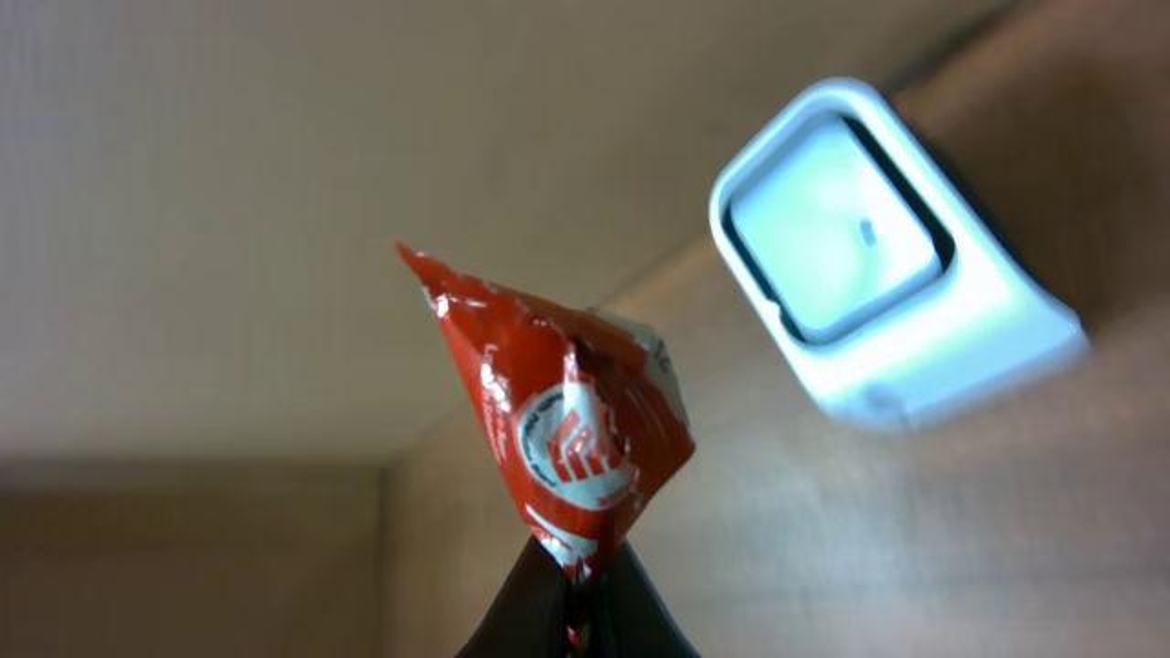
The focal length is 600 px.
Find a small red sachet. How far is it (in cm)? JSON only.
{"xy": [567, 373], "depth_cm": 6.9}
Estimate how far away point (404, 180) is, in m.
0.321
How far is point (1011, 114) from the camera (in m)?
0.258
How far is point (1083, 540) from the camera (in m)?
0.217
